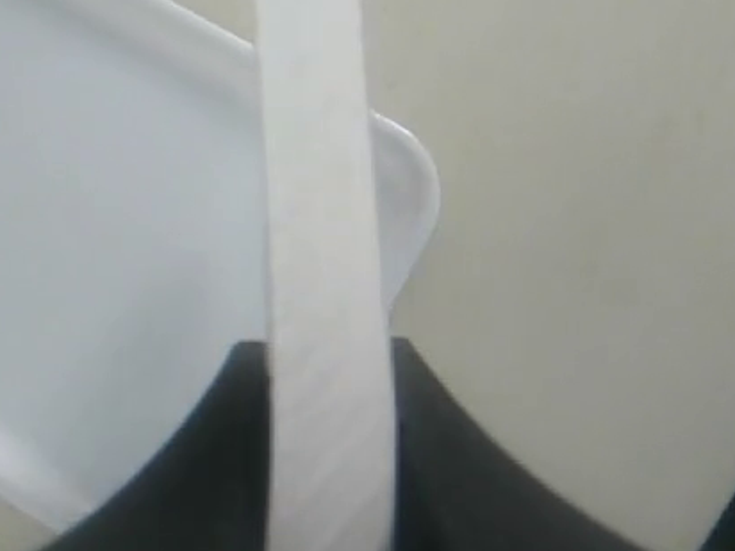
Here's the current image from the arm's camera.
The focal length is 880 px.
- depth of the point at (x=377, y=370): 98 millimetres
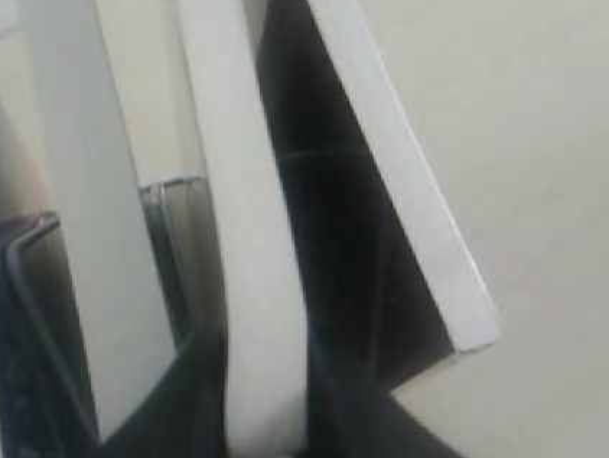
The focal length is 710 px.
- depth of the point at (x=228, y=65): 141 millimetres
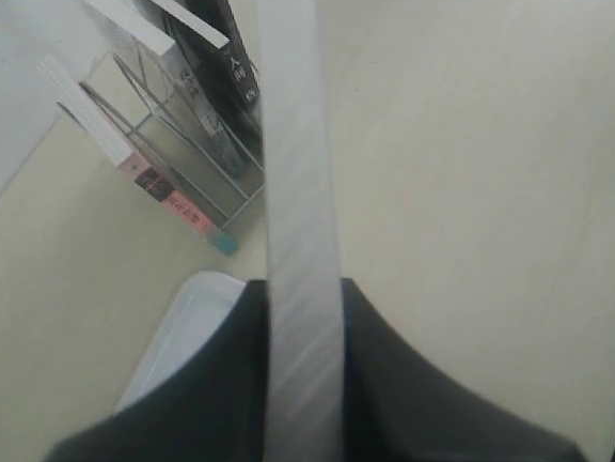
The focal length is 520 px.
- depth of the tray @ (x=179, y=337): 544 millimetres
